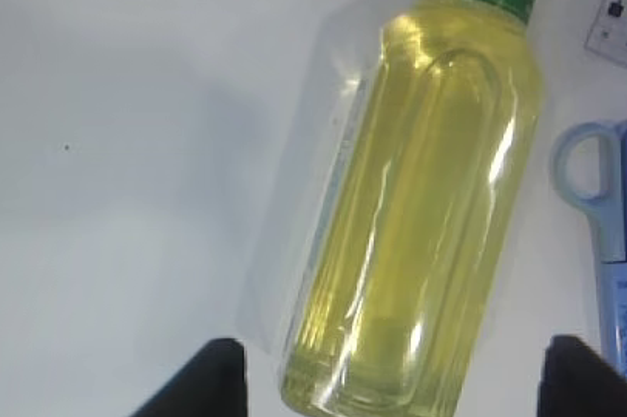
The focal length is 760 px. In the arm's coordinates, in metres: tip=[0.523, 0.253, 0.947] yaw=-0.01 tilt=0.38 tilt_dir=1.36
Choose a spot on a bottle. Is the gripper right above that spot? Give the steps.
Bottle: at (406, 246)
Where the gripper would land: (356, 290)
Error right in the picture ≈ 0.016 m
Error up in the picture ≈ 0.014 m
Picture right, in the arm's axes = (cos(yaw), sin(yaw)) = (cos(-0.01), sin(-0.01)) = (1.000, -0.010)
Picture up, in the arm's axes = (-sin(yaw), cos(yaw)) = (0.010, 1.000)
Move = error right · picture right + error up · picture up = 0.016 · (1.000, -0.010) + 0.014 · (0.010, 1.000) = (0.016, 0.014) m
Target = tip + move = (0.523, 0.253) + (0.016, 0.014) = (0.539, 0.267) m
Distance to move = √(0.016² + 0.014²) = 0.021 m
Lined up (within 0.02 m)? 0.021 ≥ 0.02, so no
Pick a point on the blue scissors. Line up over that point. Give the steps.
Blue scissors: at (623, 213)
Where the gripper would land: (356, 290)
Error right in the picture ≈ 0.108 m
Error up in the picture ≈ 0.023 m
Picture right, in the arm's axes = (cos(yaw), sin(yaw)) = (cos(-0.01), sin(-0.01)) = (1.000, -0.010)
Picture up, in the arm's axes = (-sin(yaw), cos(yaw)) = (0.010, 1.000)
Move = error right · picture right + error up · picture up = 0.108 · (1.000, -0.010) + 0.023 · (0.010, 1.000) = (0.108, 0.022) m
Target = tip + move = (0.523, 0.253) + (0.108, 0.022) = (0.631, 0.275) m
Distance to move = √(0.108² + 0.022²) = 0.110 m
Lined up before the move (within 0.02 m)? 0.110 ≥ 0.02, so no
